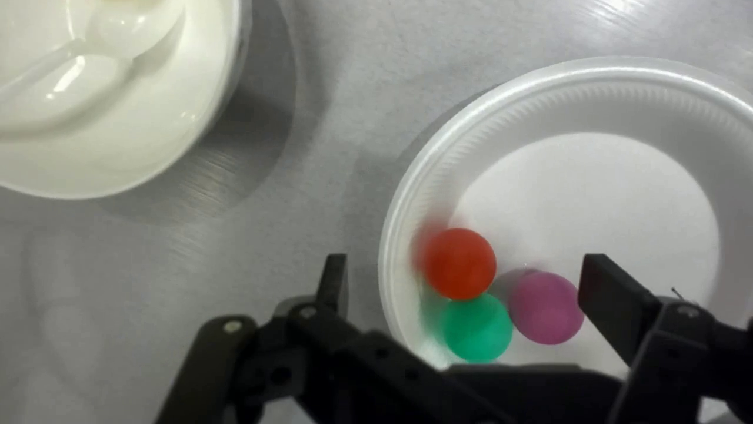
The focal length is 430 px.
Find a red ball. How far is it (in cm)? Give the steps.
Location: (460, 264)
Opposite edges: (419, 264), (496, 264)
Apparent span = 496 - 419 = 77 px
True span: about 4.1 cm
Distance = focal length * true span / apparent span = 430 * 4.1 / 77 = 22.9 cm
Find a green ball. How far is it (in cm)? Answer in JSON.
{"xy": [477, 328], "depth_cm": 22.8}
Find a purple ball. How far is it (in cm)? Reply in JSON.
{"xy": [547, 307], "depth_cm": 22.6}
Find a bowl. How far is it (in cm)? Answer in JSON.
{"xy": [147, 141], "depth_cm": 23.2}
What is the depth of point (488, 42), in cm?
23.0
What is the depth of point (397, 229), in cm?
23.4
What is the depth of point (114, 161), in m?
0.220
